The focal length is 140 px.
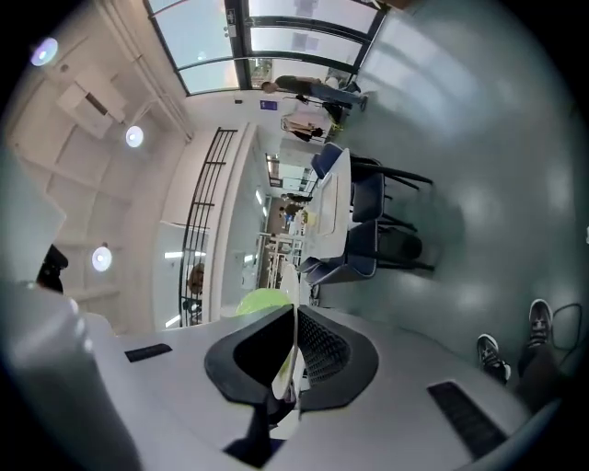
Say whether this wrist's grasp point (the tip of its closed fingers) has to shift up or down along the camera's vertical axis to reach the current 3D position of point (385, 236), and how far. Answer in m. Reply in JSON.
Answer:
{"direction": "up", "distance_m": 0.072}

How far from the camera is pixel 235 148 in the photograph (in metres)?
3.241

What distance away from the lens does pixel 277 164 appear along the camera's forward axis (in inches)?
212.01

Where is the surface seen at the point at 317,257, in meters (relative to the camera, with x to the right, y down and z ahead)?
(0.154, 0.134, 1.034)

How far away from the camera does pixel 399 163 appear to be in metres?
1.071

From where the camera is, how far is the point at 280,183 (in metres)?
6.475

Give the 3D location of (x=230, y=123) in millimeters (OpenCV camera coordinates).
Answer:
(-2051, -3598, 3341)

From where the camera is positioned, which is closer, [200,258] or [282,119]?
[282,119]

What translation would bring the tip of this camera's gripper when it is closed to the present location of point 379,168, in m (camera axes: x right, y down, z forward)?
(0.524, -0.493, 0.630)

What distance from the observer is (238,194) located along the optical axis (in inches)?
135.92

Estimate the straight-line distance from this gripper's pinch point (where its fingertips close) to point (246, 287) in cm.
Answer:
336.9

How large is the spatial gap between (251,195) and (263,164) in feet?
5.067

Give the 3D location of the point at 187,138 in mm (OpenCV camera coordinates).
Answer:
(-3603, -3333, 3270)

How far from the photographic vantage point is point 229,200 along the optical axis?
125.22 inches

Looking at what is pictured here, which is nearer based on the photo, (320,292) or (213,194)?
(320,292)

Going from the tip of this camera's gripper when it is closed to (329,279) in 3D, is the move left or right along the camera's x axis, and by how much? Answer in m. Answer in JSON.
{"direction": "right", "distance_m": 0.194}

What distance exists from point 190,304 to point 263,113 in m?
5.691

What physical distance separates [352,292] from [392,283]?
70.8 cm

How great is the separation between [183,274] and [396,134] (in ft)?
16.742

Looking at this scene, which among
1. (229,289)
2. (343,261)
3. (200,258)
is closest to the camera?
(343,261)

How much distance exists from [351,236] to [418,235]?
0.545m

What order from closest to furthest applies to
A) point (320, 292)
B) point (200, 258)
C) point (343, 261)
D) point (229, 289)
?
point (343, 261), point (320, 292), point (200, 258), point (229, 289)

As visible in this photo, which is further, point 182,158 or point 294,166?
point 294,166

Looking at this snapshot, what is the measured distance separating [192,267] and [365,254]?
13.499ft

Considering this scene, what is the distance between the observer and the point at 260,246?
3.372 metres

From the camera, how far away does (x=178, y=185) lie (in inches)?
130.79

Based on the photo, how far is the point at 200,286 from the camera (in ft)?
10.808
